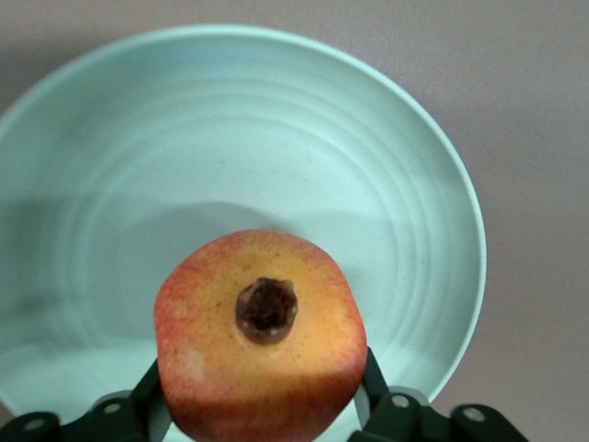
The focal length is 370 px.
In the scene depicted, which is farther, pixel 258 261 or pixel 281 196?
pixel 281 196

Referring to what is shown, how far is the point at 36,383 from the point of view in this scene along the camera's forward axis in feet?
0.576

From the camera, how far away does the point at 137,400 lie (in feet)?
0.379

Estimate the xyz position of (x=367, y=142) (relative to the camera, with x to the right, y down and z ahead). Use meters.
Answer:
(0.031, -0.034, 0.160)

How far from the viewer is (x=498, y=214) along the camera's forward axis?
7.45 inches

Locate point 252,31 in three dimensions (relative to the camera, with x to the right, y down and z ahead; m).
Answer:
(-0.015, -0.067, 0.132)

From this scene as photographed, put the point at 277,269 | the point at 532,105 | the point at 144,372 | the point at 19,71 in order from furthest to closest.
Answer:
1. the point at 144,372
2. the point at 532,105
3. the point at 19,71
4. the point at 277,269

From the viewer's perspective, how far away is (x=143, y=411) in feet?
0.377

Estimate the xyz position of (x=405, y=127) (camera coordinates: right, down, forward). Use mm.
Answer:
(45, -38, 153)

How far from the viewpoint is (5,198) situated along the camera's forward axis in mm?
148

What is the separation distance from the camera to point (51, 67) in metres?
0.145

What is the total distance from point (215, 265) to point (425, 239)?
0.106m

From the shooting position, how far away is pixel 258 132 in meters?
0.158

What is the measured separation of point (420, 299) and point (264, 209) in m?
0.091

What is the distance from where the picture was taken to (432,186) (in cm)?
16.5

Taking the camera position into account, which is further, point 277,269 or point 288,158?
point 288,158

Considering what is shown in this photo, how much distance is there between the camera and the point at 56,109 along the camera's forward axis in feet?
0.456

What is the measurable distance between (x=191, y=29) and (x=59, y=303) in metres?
0.136

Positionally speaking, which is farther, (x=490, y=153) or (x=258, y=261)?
(x=490, y=153)

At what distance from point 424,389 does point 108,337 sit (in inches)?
6.32

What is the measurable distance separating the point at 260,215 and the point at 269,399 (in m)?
0.087

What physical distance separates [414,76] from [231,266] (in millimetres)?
115

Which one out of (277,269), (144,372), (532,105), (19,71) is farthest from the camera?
(144,372)
